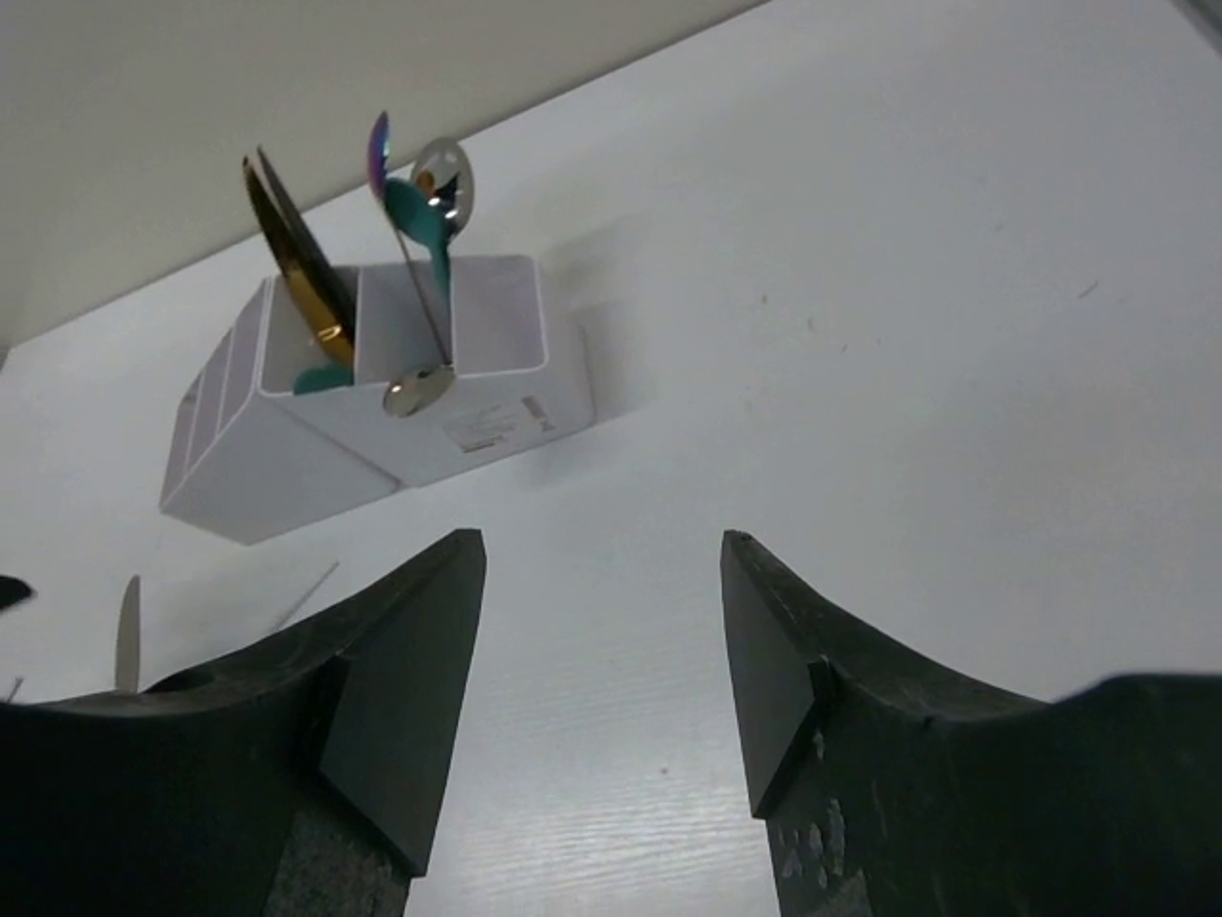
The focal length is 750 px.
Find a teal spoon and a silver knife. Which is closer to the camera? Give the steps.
Teal spoon: at (405, 201), depth: about 43.1 cm
Silver knife: at (128, 612), depth: about 56.4 cm
Comparison: 43.1 < 56.4
Closer: teal spoon
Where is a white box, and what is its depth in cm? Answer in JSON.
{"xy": [270, 459], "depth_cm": 45.5}
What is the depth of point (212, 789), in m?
0.055
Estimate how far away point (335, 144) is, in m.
0.671
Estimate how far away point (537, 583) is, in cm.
44.3
